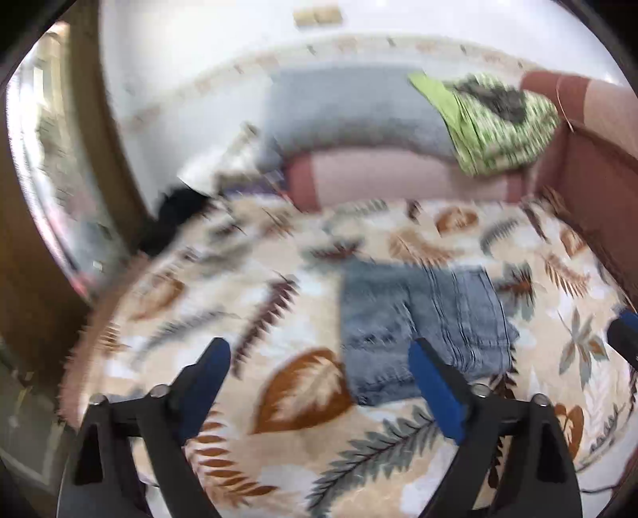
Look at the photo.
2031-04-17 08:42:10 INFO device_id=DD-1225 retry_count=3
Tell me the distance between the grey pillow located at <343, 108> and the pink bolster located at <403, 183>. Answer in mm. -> about 281 mm
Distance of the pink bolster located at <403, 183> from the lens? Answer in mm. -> about 649 mm
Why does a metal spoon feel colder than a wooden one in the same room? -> Metal conducts heat away from your hand faster than wood does.
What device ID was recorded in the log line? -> DD-1225
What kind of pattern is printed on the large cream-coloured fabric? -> Leaves and fern-like fronds
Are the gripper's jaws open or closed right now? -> The gripper is open, with its two jaws spread wide apart.
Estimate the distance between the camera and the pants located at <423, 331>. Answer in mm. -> about 278 mm
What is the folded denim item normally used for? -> Wearing as clothing
